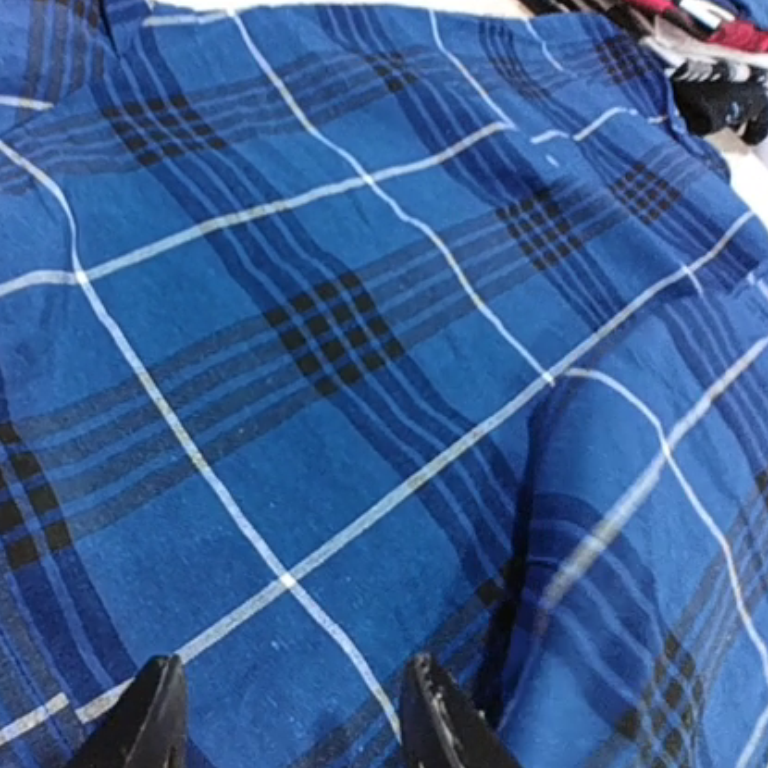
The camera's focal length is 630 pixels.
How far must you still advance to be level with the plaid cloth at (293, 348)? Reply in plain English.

I'd say 0.11 m.

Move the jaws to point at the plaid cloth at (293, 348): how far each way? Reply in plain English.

That's 0.00 m to the left and 0.01 m up.

